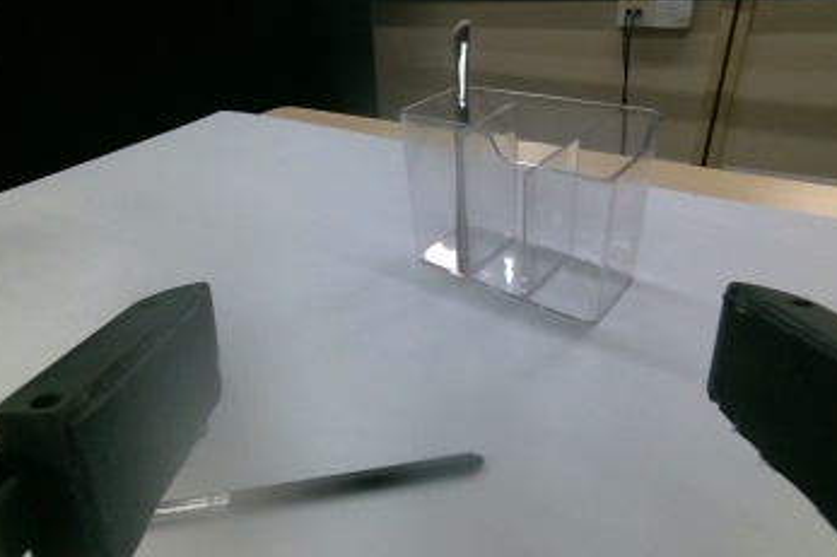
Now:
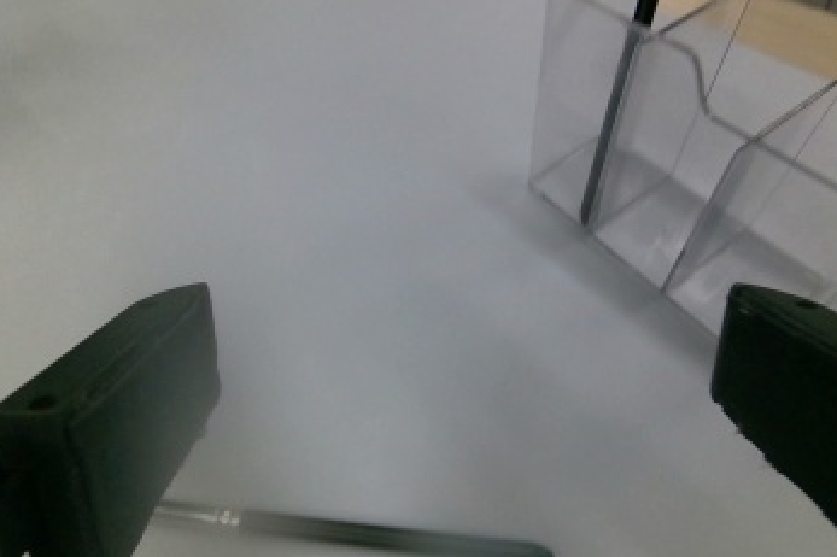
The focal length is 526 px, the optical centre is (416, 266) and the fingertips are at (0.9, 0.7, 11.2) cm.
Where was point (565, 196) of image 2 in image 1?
[444, 260]
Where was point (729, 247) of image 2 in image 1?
[561, 266]
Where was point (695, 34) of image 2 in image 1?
[491, 129]
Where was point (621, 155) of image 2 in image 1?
[474, 229]
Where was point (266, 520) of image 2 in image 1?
[256, 493]
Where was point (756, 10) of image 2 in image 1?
[523, 118]
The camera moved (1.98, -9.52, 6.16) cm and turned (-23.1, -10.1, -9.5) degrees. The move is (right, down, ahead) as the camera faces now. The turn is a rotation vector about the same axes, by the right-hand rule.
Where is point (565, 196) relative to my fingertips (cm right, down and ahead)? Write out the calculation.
In image 1: (444, 260)
Lens distortion: small
With the camera's turn undone = (444, 260) rotated by (23.1, 10.1, 9.5) degrees = (567, 46)
Parallax in y = 46 − 196 = -150 px
Pixels from centre = 46 − 266 = -220 px
Depth = (focal length × move down − pixels from centre × move ahead) ÷ parallax = (526 × (-9.52) − (-220) × 6.16) ÷ (-150) = (-5007.52 − (-1355.2)) ÷ (-150) = -3652.32 ÷ (-150) = 24.3 cm
Right of the camera = (x − centre x) × depth ÷ focal length = (565 − 416) × 24.3 ÷ 526 = 6.9 cm
Down from the camera = (y − centre y) × depth ÷ focal length = (196 − 266) × 24.3 ÷ 526 = -3.2 cm
From the fingertips = (right, down, depth) − fingertips = (6.9, -3.2, 24.3) − (0.9, 0.7, 11.2) = (6.0, -3.9, 13.1) cm
Between the fingers? no
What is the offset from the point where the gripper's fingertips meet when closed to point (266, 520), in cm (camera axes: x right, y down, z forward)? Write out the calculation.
In image 1: (256, 493)
Lens distortion: small
With the camera's turn undone = (256, 493) rotated by (23.1, 10.1, 9.5) degrees = (347, 246)
Parallax in y = 246 − 520 = -274 px
Pixels from centre = 246 − 266 = -20 px
Depth = (focal length × move down − pixels from centre × move ahead) ÷ parallax = (526 × (-9.52) − (-20) × 6.16) ÷ (-274) = (-5007.52 − (-123.2)) ÷ (-274) = -4884.32 ÷ (-274) = 17.8 cm
Right of the camera = (x − centre x) × depth ÷ focal length = (266 − 416) × 17.8 ÷ 526 = -5.1 cm
Down from the camera = (y − centre y) × depth ÷ focal length = (520 − 266) × 17.8 ÷ 526 = 8.6 cm
From the fingertips = (right, down, depth) − fingertips = (-5.1, 8.6, 17.8) − (0.9, 0.7, 11.2) = (-6.0, 7.9, 6.6) cm
Between the fingers? no
